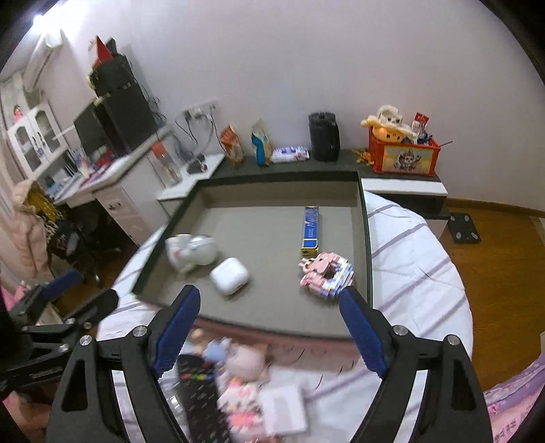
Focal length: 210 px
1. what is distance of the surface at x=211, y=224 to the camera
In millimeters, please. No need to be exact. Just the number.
355
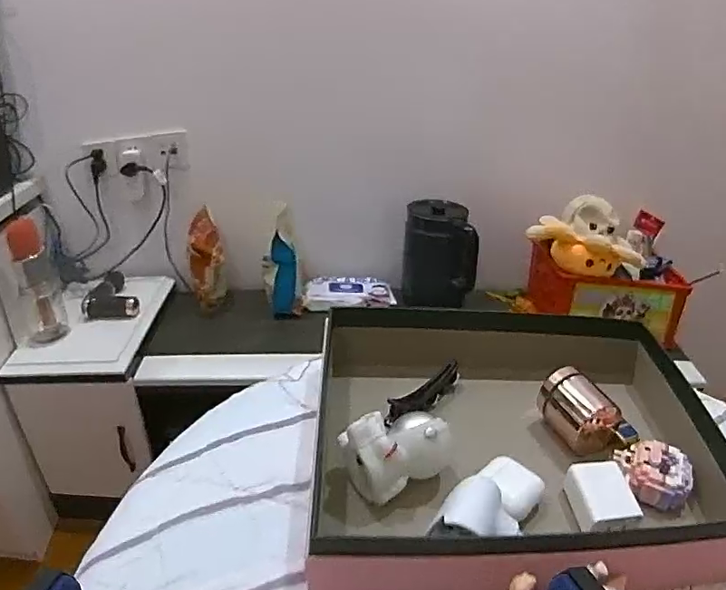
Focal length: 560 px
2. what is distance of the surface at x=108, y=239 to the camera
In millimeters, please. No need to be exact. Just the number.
1224
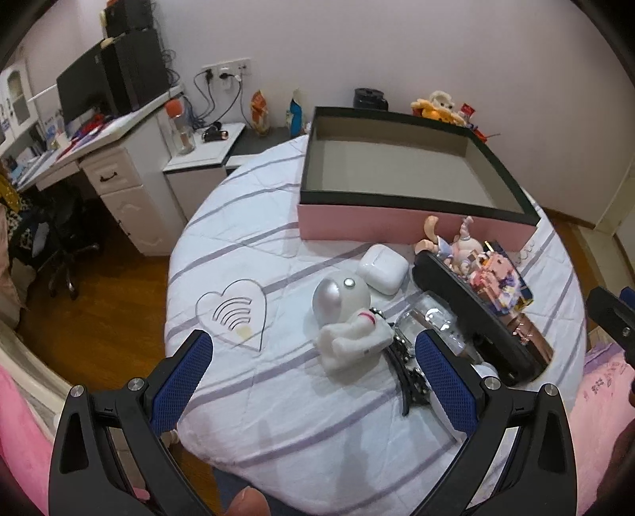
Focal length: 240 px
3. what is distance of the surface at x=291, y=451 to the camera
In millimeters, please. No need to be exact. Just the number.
133
